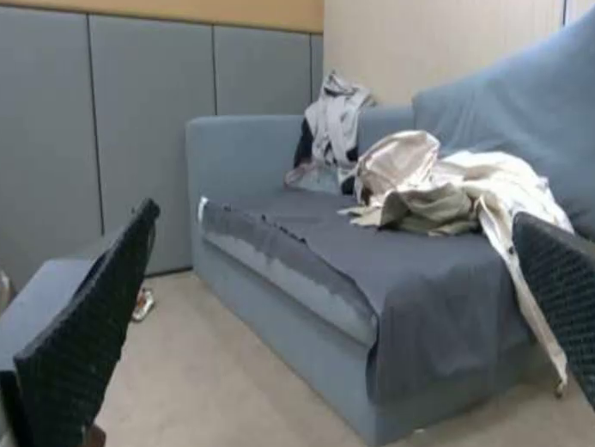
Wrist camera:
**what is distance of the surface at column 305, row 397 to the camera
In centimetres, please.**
Estimated at 100.0 cm.

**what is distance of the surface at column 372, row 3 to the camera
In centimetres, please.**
Estimated at 178.7 cm.

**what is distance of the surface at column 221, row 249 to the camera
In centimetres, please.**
Estimated at 152.9 cm.

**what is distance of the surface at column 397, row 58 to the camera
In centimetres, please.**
Estimated at 167.6 cm.

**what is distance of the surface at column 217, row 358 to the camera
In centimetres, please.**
Estimated at 120.0 cm.

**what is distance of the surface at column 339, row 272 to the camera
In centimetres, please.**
Estimated at 83.1 cm.

